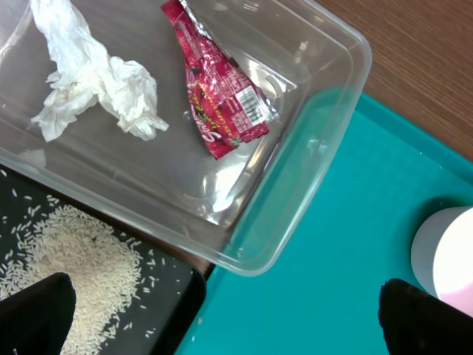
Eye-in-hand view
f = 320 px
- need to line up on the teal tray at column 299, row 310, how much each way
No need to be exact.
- Right: 7cm, down: 20cm
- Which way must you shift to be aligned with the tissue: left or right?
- Left
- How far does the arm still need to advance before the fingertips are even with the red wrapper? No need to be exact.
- Around 21cm
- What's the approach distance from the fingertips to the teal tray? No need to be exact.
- Around 17cm
